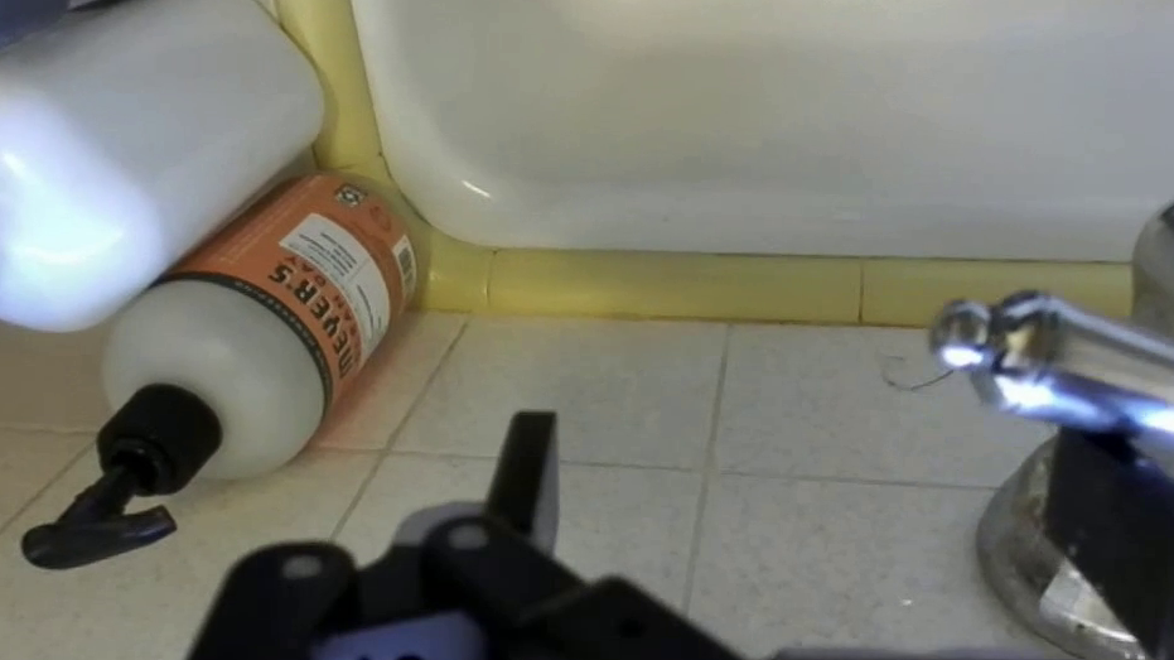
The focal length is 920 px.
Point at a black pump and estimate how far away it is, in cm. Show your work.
Position in the image: (148, 448)
Endpoints: (74, 567), (197, 399)
Apparent span = √((197 − 74)² + (567 − 399)²) = 208 px
Actual span ≈ 5.7 cm
Distance from the camera = focal length × actual span / apparent span = 920 × 5.7 / 208 = 25.2 cm
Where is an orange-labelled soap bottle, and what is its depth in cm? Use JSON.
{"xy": [255, 333], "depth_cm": 27.7}
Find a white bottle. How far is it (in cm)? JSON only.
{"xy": [111, 157], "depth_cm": 24.8}
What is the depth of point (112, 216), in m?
0.248
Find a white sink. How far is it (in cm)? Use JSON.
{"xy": [771, 130], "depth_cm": 40.8}
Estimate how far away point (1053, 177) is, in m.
0.359
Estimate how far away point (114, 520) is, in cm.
22.7
